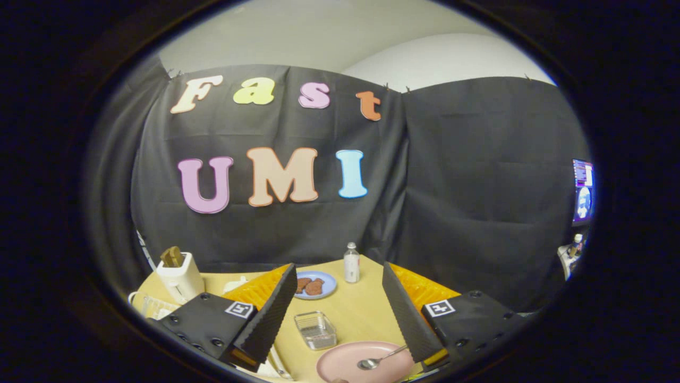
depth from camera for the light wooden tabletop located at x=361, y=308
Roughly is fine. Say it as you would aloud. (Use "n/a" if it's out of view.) four hundred seventy-five millimetres
